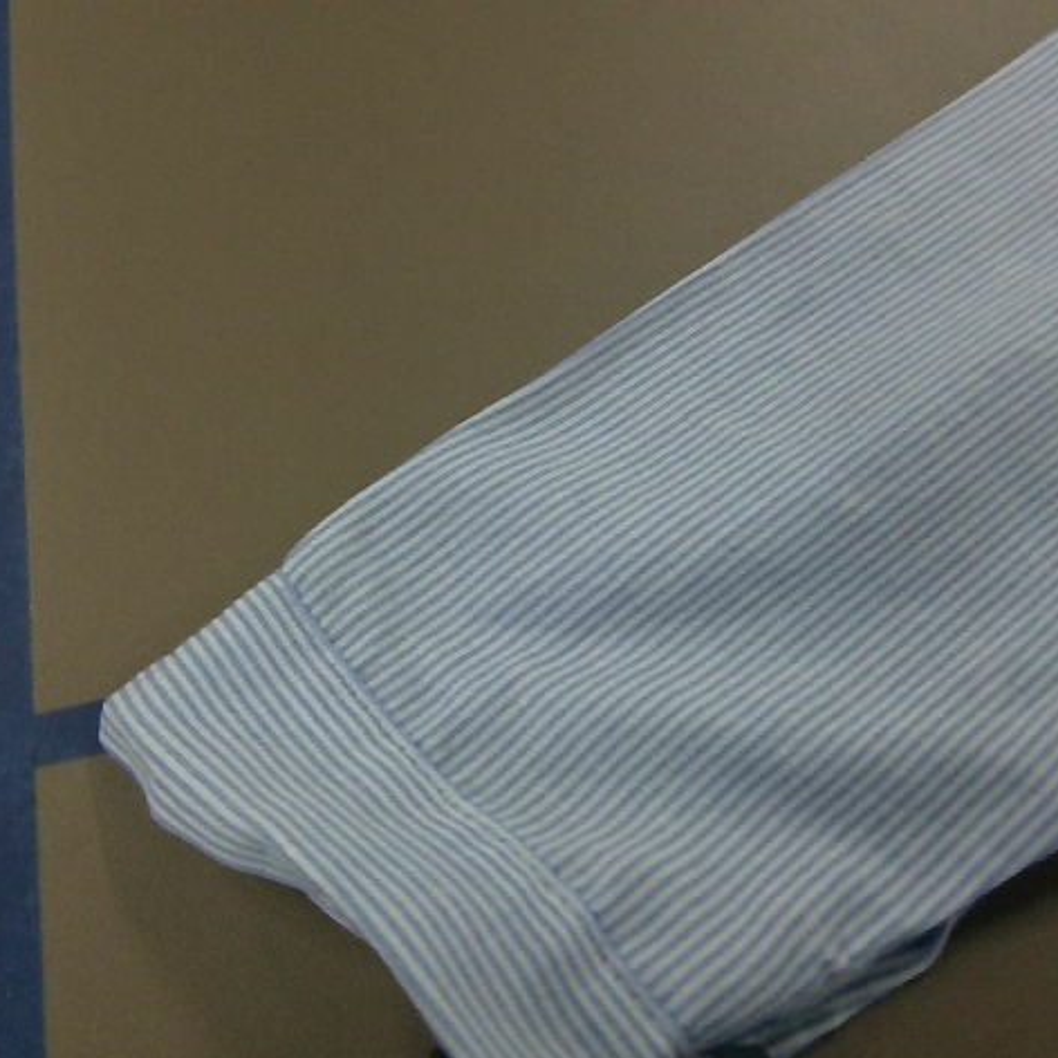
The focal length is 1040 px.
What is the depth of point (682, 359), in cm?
22.4
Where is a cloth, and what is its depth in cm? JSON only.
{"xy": [823, 604], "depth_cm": 19.7}
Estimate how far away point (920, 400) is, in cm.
22.1
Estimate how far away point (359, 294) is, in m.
0.23
